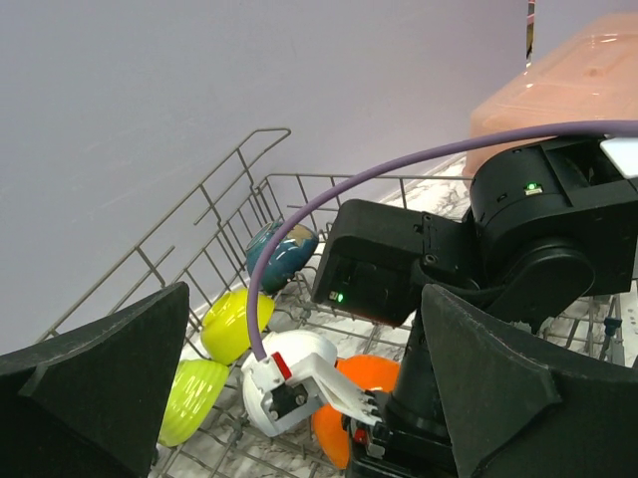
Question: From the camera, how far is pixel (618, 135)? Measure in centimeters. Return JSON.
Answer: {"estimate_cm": 19.2}

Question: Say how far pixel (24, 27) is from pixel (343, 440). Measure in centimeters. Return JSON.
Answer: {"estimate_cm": 54.9}

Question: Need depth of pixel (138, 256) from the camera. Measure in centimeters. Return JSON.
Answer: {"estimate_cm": 60.2}

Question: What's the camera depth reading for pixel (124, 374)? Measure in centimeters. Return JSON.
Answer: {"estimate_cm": 10.1}

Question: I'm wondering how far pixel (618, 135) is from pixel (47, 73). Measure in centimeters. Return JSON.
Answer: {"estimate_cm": 55.8}

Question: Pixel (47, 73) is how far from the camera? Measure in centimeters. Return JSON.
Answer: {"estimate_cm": 45.4}

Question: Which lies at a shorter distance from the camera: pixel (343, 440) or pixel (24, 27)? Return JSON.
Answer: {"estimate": "pixel (343, 440)"}

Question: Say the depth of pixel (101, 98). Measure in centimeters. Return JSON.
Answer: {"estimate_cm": 49.1}

